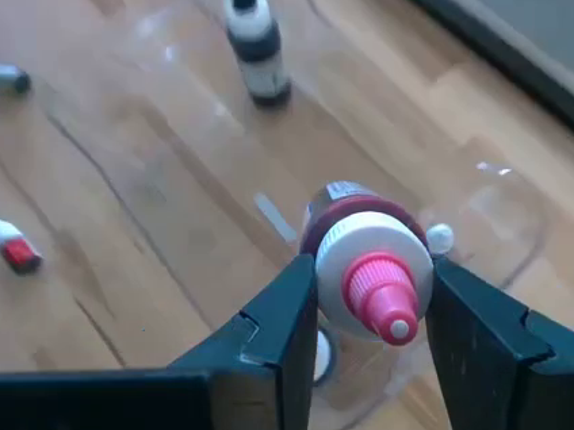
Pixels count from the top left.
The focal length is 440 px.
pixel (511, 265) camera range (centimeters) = 30.0
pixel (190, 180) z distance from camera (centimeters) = 35.1
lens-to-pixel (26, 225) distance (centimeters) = 35.7
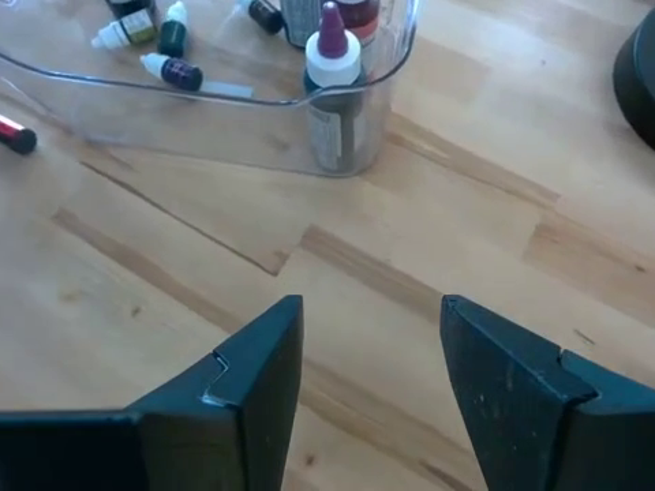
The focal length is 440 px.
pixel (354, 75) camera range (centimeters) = 22.2
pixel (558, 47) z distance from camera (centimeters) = 33.5
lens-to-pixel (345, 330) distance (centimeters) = 27.1
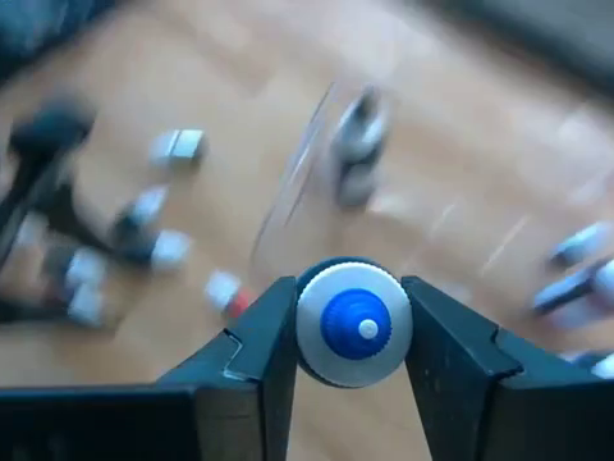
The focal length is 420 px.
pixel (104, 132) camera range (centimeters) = 39.9
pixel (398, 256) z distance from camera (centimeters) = 34.0
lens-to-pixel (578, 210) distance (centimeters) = 34.9
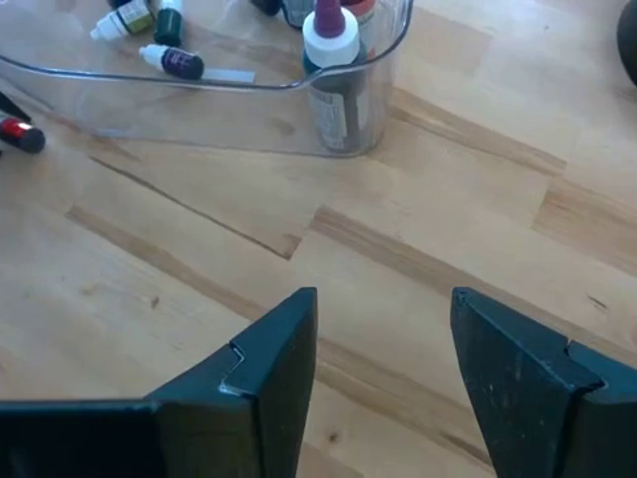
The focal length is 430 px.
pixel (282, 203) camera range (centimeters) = 29.3
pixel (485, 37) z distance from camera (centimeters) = 31.3
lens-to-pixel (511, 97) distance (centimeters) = 29.6
